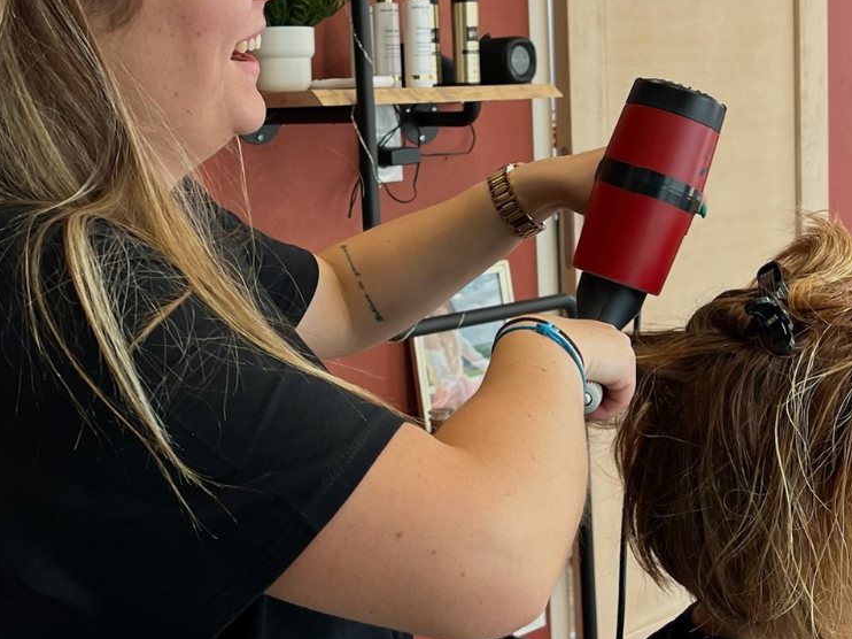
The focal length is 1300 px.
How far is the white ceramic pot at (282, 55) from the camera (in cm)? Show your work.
Opposite edges: (285, 25), (285, 92)
Real size ≈ 11.4 cm
Size in the image = 92 - 25 = 67 px
Distance from the camera = focal length × real size / size in the image = 1300 × 11.4 / 67 = 221.2 cm
